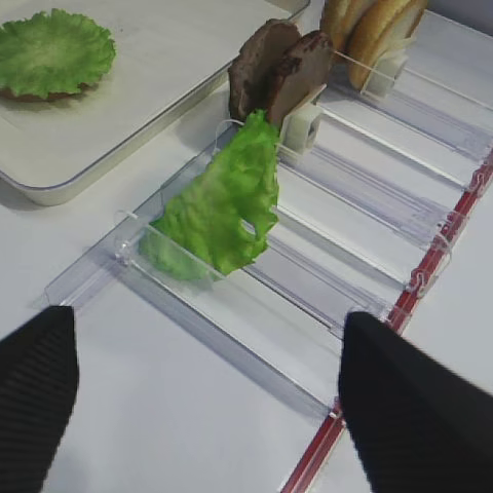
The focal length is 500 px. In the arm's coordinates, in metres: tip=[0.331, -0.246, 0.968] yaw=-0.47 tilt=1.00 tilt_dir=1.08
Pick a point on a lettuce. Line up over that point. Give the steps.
Lettuce: pixel (221, 218)
Going straight down, the gripper lands at: (201, 473)
Error right in the image ≈ 0.008 m
Error up in the image ≈ 0.128 m
Image right, in the arm's axes = (cos(yaw), sin(yaw)) = (cos(-0.47), sin(-0.47)) = (0.892, -0.453)
Image up, in the arm's axes = (-sin(yaw), cos(yaw)) = (0.453, 0.892)
Move = error right * image right + error up * image up = 0.008 * (0.892, -0.453) + 0.128 * (0.453, 0.892) = (0.065, 0.111) m
New position = tip + move = (0.331, -0.246) + (0.065, 0.111) = (0.396, -0.135) m
Length of the move = sqrt(0.065^2 + 0.111^2) = 0.129 m
Lined up already (within 0.02 m)? 0.129 >= 0.02, so no
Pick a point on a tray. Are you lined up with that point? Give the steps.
Tray: pixel (50, 149)
Going straight down, the gripper lands at: (201, 473)
Error right in the image ≈ -0.121 m
Error up in the image ≈ 0.227 m
Image right, in the arm's axes = (cos(yaw), sin(yaw)) = (cos(-0.47), sin(-0.47)) = (0.892, -0.453)
Image up, in the arm's axes = (-sin(yaw), cos(yaw)) = (0.453, 0.892)
Move = error right * image right + error up * image up = -0.121 * (0.892, -0.453) + 0.227 * (0.453, 0.892) = (-0.005, 0.257) m
New position = tip + move = (0.331, -0.246) + (-0.005, 0.257) = (0.326, 0.011) m
Length of the move = sqrt((-0.005)^2 + 0.257^2) = 0.257 m
Lined up (within 0.02 m)? 0.257 >= 0.02, so no
